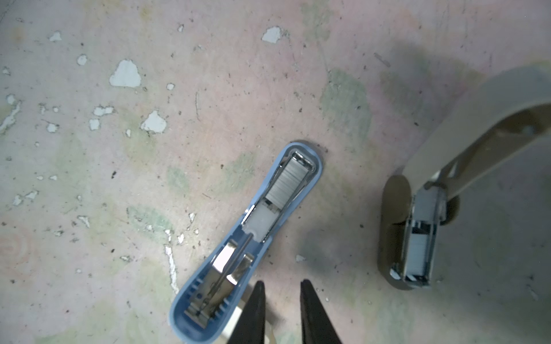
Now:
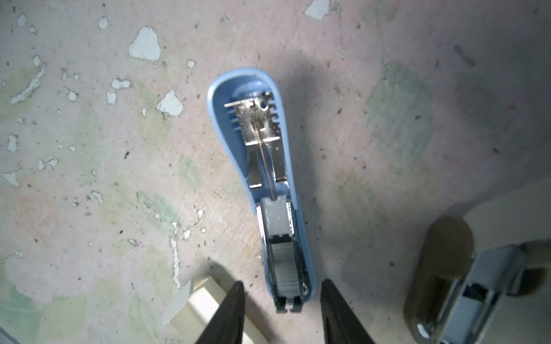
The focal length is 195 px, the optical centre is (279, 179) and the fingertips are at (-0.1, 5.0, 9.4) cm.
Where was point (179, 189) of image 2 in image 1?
[169, 198]
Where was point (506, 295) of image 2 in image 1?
[440, 225]
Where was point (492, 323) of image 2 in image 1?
[436, 250]
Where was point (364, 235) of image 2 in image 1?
[336, 206]
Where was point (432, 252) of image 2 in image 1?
[388, 207]
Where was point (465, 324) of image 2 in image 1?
[421, 256]
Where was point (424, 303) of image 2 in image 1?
[390, 251]
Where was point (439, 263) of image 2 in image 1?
[393, 212]
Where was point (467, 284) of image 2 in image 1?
[413, 222]
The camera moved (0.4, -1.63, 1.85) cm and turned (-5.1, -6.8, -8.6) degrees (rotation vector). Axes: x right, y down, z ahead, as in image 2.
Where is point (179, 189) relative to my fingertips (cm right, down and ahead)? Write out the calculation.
Same point in image 1: (169, 198)
Lens distortion: small
Without the rotation = (169, 198) rotated by (5.1, 6.8, 8.6) degrees = (198, 166)
Disparity in y = 166 − 189 = -23 px
Pixels from centre = 166 − 179 = -13 px
Depth = (focal length × move down − pixels from centre × move ahead) ÷ disparity = (195 × (-1.63) − (-13) × 1.85) ÷ (-23) = (-317.85 − (-24.05)) ÷ (-23) = -293.8 ÷ (-23) = 12.8 cm
Right of the camera = (x − centre x) × depth ÷ focal length = (179 − 279) × 12.8 ÷ 195 = -6.6 cm
Down from the camera = (y − centre y) × depth ÷ focal length = (189 − 179) × 12.8 ÷ 195 = 0.7 cm
From the fingertips = (right, down, depth) − fingertips = (-6.6, 0.7, 12.8) − (-0.1, 5.0, 9.4) = (-6.5, -4.3, 3.4) cm
Between the fingers? no
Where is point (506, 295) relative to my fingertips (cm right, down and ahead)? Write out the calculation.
Same point in image 1: (440, 225)
Lens distortion: small
Without the rotation = (440, 225) rotated by (5.1, 6.8, 8.6) degrees = (470, 238)
Disparity in y = 238 − 295 = -57 px
Pixels from centre = 238 − 179 = 59 px
Depth = (focal length × move down − pixels from centre × move ahead) ÷ disparity = (195 × (-1.63) − 59 × 1.85) ÷ (-57) = (-317.85 − 109.15) ÷ (-57) = -427 ÷ (-57) = 7.5 cm
Right of the camera ≈ 8.8 cm
Down from the camera ≈ 4.2 cm
From the fingertips = (right, down, depth) − fingertips = (8.8, 4.2, 7.5) − (-0.1, 5.0, 9.4) = (8.9, -0.8, -1.9) cm
Between the fingers? no
